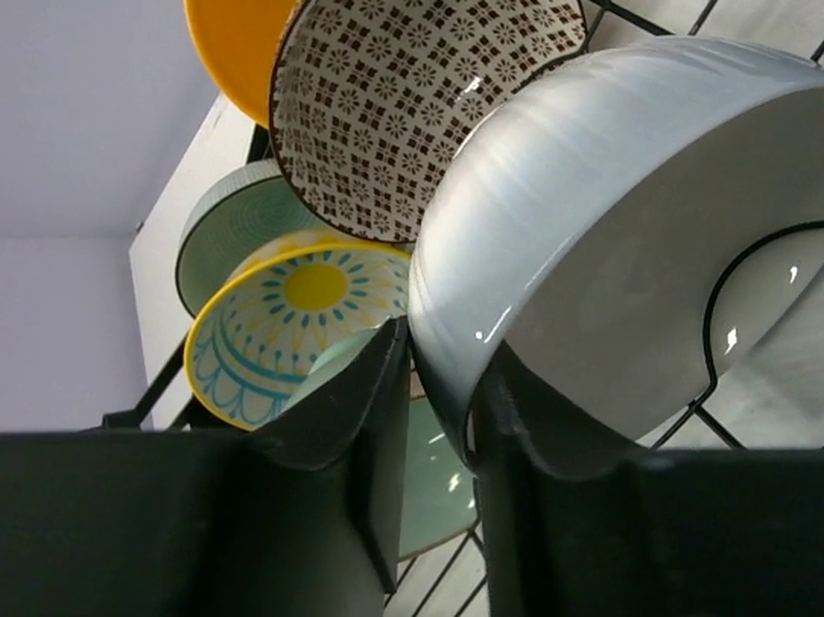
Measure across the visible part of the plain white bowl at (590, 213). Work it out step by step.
True size: about 9.3 cm
Opposite edges: (445, 427), (768, 49)
Apparent size = sqrt((768 - 445)^2 + (427 - 49)^2) = 497 px
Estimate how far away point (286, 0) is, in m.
0.25
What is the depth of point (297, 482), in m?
0.04
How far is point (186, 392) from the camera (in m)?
0.66
